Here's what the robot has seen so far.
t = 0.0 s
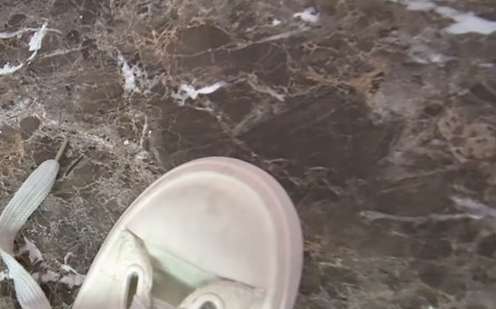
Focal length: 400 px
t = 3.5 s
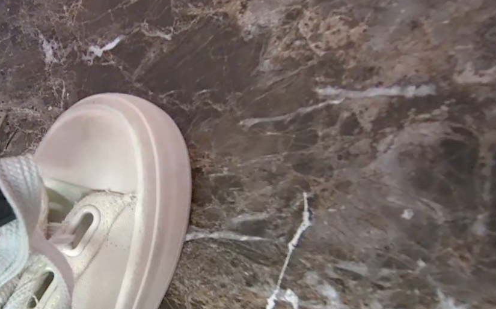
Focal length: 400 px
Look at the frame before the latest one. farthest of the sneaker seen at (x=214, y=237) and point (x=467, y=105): point (x=467, y=105)
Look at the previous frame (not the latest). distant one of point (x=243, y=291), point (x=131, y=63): point (x=131, y=63)
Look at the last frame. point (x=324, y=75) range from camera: 22.4 cm
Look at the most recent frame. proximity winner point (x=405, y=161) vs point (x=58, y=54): point (x=405, y=161)
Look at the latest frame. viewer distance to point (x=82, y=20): 27.5 cm
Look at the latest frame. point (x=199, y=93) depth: 23.8 cm
